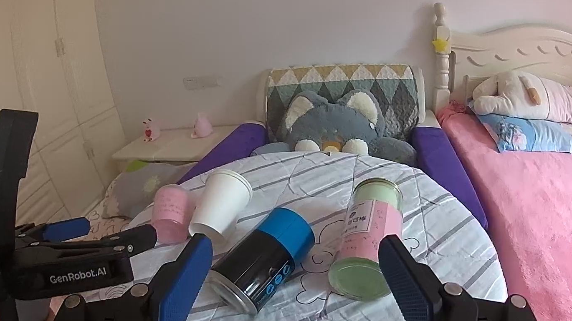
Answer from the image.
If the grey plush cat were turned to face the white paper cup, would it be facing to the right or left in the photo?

Left.

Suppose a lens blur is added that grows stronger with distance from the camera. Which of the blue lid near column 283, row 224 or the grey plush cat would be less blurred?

The blue lid.

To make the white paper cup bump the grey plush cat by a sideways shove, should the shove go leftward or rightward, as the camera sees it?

Rightward.

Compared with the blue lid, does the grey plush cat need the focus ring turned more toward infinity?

Yes.

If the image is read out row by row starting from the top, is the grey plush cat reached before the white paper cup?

Yes.

